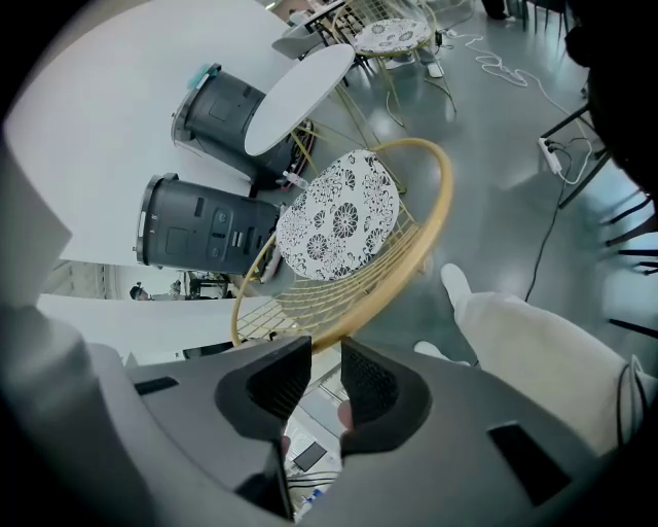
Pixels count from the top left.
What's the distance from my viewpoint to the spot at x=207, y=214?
Close to 801 millimeters.
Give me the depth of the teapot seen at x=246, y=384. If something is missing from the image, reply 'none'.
none
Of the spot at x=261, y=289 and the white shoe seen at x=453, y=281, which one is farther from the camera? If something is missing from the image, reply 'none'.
I think the spot at x=261, y=289.
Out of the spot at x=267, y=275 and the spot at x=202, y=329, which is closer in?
The spot at x=202, y=329 is nearer the lens.
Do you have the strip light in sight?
no
